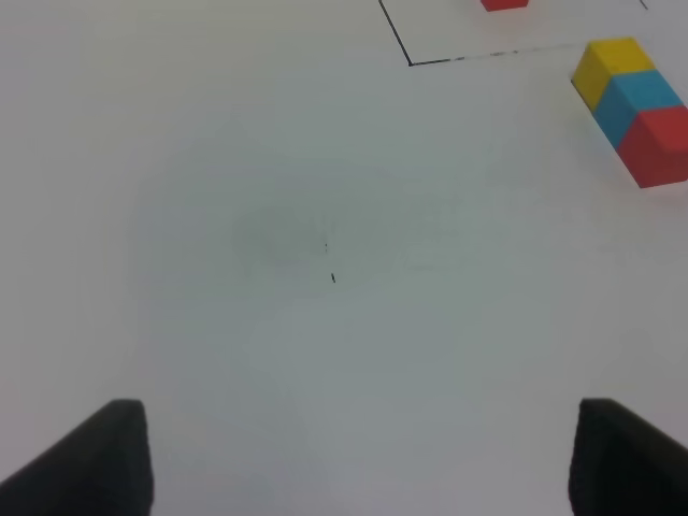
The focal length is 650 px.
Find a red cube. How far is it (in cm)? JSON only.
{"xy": [653, 149], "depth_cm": 45.0}
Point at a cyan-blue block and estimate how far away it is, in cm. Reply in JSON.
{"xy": [631, 94], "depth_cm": 46.6}
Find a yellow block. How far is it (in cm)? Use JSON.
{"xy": [607, 58], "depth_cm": 48.9}
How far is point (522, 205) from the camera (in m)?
0.453
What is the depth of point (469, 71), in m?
0.532
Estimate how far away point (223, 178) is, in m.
0.451
